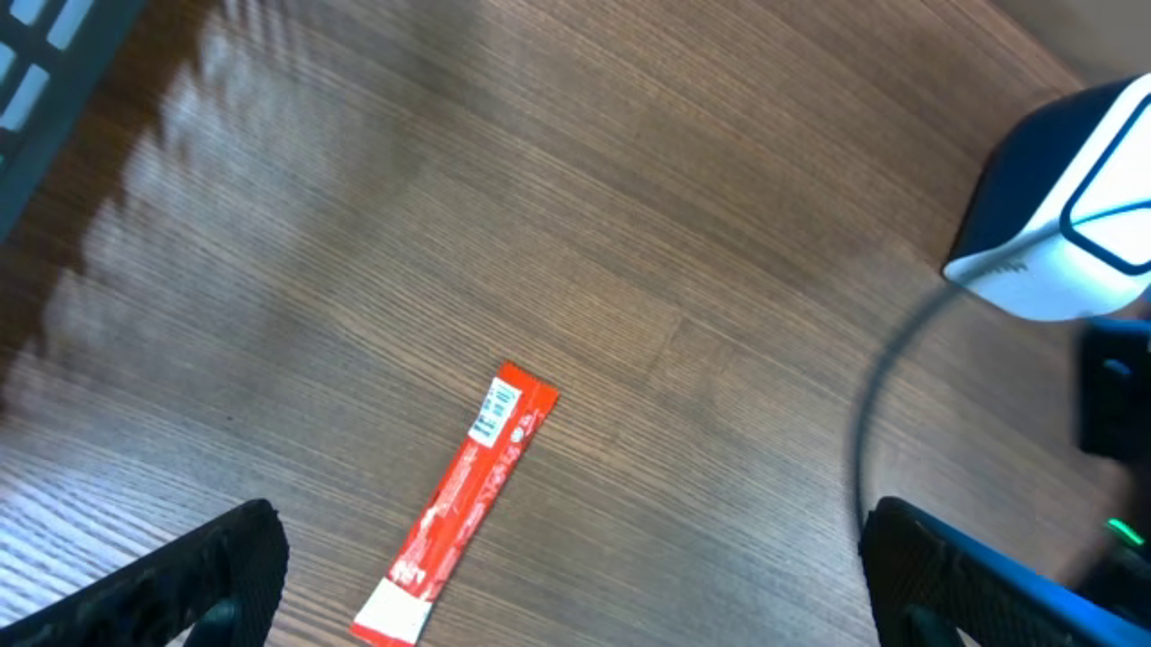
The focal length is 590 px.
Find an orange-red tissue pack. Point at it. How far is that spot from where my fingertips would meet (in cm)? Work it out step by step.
Where the fingertips would meet: at (570, 531), depth ≈ 9.5 cm
Orange-red tissue pack: at (522, 398), depth ≈ 31.2 cm
Ahead = object depth - fingertip depth = 31.2 - 9.5 = 21.7 cm
Right of the fingertips ≈ -2.8 cm
Down from the fingertips ≈ 0.5 cm
Straight-line distance = sqrt(ahead^2 + right^2 + down^2) = sqrt(21.7^2 + (-2.8)^2 + 0.5^2) = 21.9 cm
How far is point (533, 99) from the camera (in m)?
0.316
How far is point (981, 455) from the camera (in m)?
0.381
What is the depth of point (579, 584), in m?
0.323
